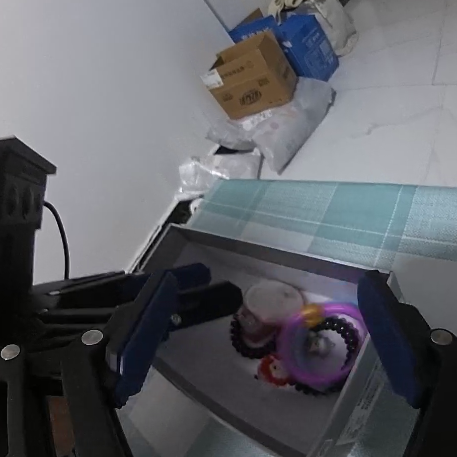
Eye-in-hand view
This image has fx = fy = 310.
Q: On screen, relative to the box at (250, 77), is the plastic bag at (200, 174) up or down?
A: down
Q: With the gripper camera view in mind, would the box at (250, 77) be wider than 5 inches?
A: yes
